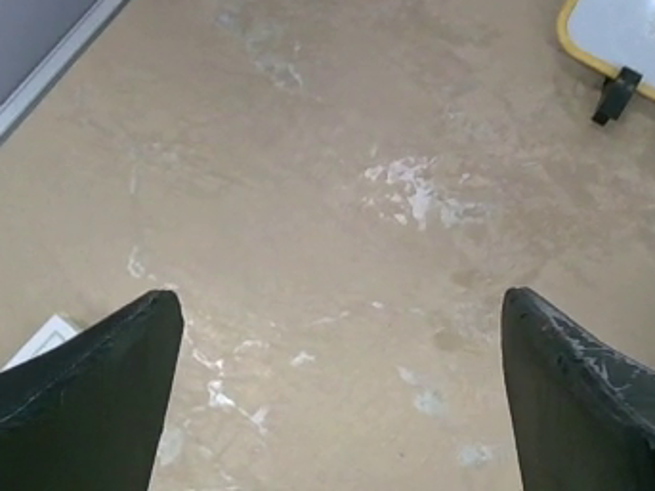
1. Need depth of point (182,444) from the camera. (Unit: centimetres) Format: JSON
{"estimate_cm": 40.9}
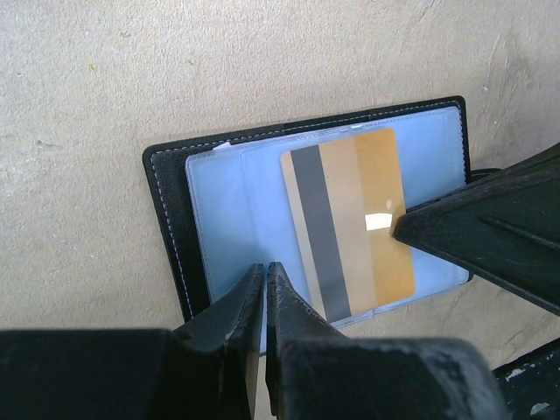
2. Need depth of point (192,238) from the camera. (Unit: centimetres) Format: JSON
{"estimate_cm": 13.8}
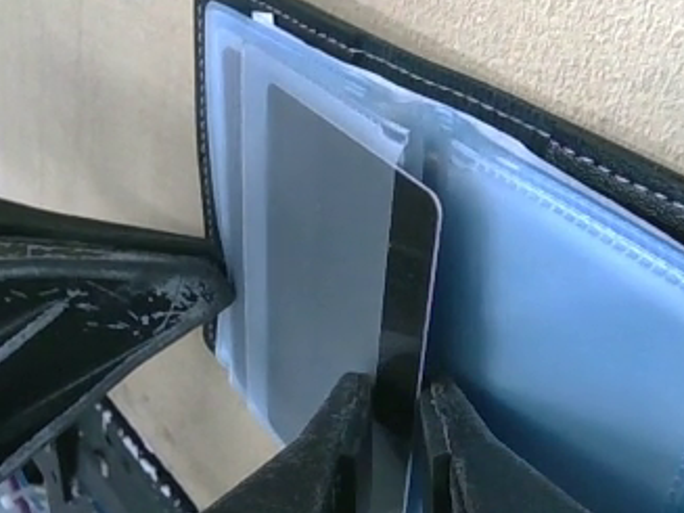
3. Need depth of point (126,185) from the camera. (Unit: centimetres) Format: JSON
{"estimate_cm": 26.3}
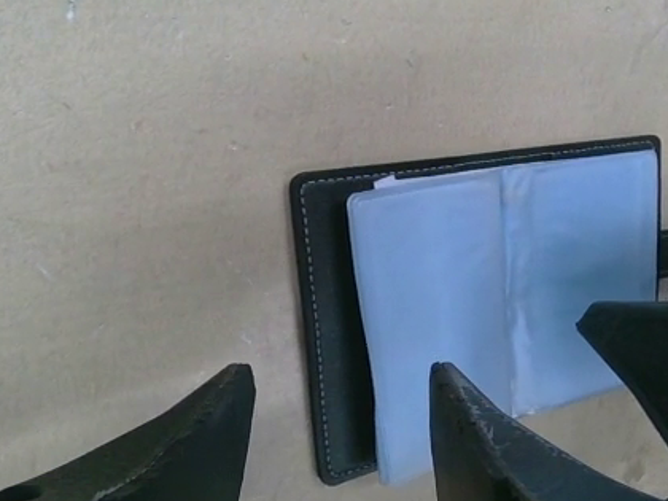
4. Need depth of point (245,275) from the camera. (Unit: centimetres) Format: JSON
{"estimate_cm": 18.6}
